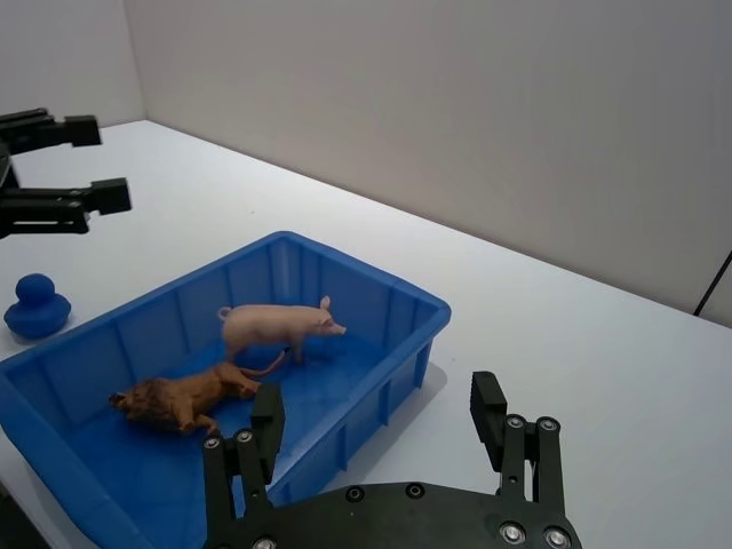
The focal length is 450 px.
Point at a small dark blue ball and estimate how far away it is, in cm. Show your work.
Pixel: (37, 307)
Endpoints: (26, 340), (51, 280)
Span in pixels = √((51 - 26)² + (340 - 280)²) = 65 px
Actual span ≈ 5.2 cm
Distance from the camera = focal length × actual span / span in pixels = 450 × 5.2 / 65 = 36.0 cm
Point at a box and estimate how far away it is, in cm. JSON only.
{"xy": [378, 292], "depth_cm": 35.6}
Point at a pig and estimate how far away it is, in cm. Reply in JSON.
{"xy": [280, 327], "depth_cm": 34.1}
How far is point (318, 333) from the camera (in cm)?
35.2
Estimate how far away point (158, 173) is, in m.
0.664
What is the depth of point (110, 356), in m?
0.304
